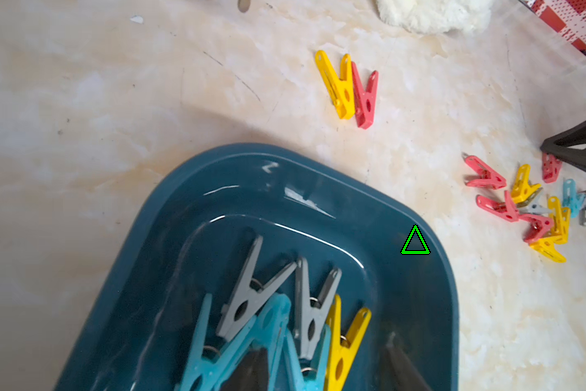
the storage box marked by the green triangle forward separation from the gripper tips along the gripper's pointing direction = 3.0 in
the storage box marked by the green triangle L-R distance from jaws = 2.2 in to the right
